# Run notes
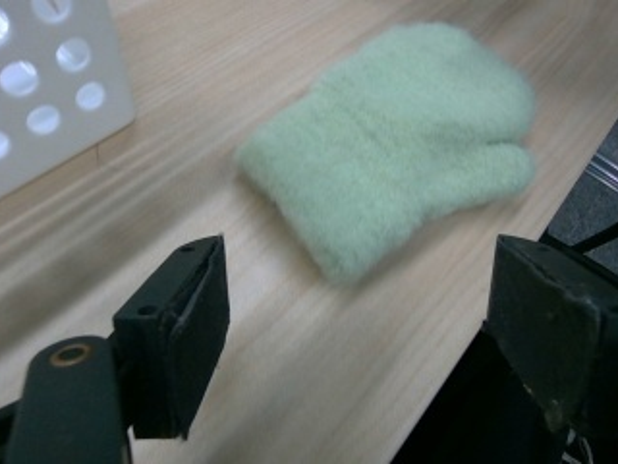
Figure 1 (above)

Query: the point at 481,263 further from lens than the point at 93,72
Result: Yes
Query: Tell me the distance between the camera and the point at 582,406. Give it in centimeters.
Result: Approximately 6.4 cm
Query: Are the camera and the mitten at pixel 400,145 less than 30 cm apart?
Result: Yes
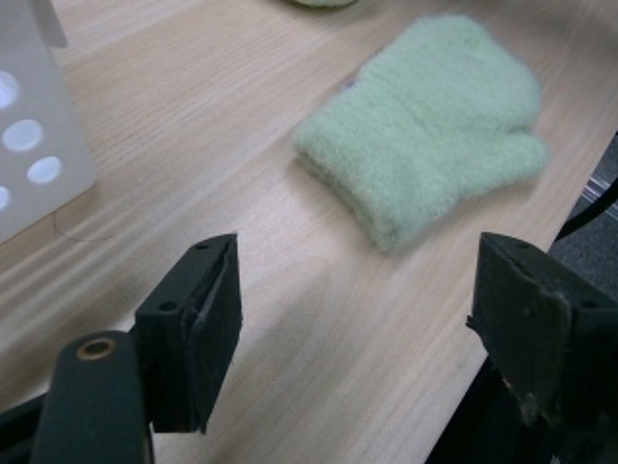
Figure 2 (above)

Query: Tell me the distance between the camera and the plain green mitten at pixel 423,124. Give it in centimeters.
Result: Approximately 15.7 cm
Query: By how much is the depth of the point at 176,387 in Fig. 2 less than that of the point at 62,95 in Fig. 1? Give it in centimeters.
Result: 5.6 cm
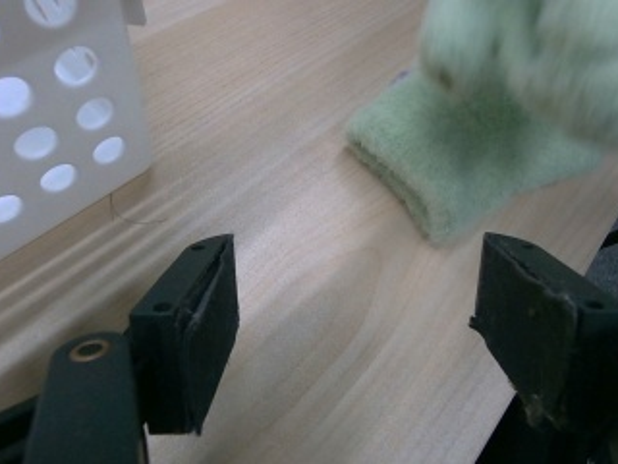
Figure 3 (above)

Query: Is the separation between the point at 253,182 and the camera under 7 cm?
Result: No
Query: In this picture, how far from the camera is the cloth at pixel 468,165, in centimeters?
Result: Approximately 14.3 cm
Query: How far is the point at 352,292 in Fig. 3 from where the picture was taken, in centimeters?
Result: Approximately 13.4 cm
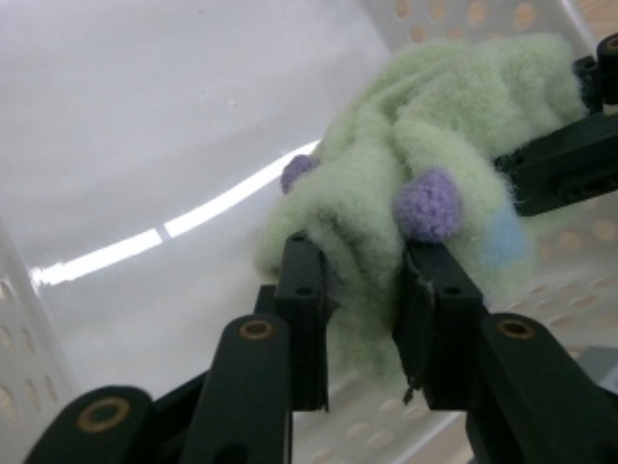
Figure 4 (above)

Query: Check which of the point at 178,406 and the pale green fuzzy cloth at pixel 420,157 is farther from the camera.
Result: The pale green fuzzy cloth at pixel 420,157
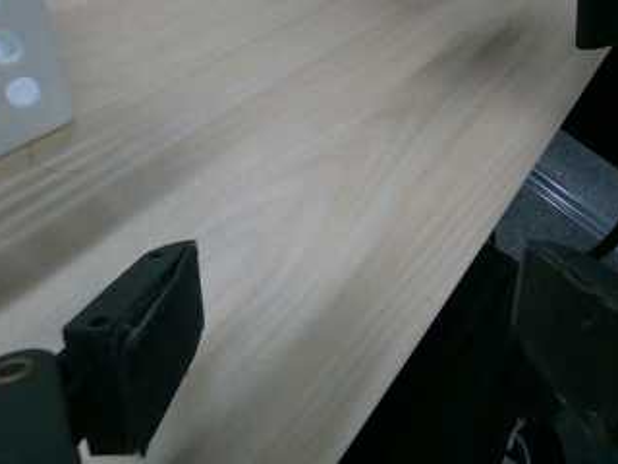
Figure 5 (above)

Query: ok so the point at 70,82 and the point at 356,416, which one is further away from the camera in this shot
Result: The point at 70,82
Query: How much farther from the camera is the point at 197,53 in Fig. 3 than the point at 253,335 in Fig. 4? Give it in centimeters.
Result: 10.5 cm
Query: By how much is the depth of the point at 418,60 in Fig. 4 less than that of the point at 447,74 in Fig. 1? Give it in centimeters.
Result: 3.8 cm
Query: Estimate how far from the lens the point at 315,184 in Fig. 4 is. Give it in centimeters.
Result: Approximately 9.4 cm
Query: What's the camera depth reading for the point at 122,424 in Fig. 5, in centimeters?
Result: Approximately 6.3 cm
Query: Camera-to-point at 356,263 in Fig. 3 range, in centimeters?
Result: Approximately 13.9 cm
